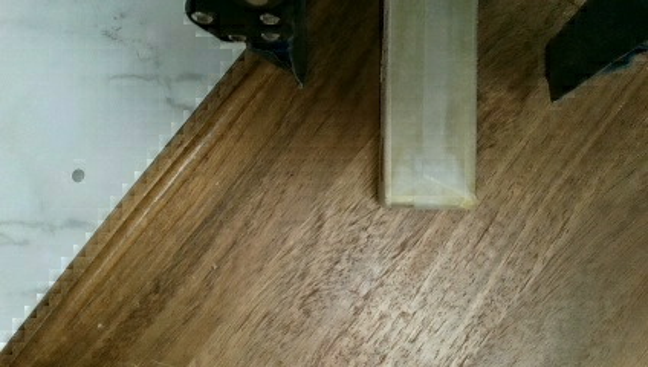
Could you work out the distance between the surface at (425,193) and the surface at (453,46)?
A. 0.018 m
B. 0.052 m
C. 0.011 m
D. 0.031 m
B.
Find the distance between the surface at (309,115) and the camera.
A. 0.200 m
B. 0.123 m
A.
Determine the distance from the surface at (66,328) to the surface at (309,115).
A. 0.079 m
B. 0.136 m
B.
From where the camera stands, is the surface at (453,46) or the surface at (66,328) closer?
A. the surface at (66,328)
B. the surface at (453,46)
B.
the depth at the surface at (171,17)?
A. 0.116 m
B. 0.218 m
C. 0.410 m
B.
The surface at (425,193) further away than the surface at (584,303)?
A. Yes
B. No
B.
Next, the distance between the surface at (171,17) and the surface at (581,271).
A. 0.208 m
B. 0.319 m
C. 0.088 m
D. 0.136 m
A.
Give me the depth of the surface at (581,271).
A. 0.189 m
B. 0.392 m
A.
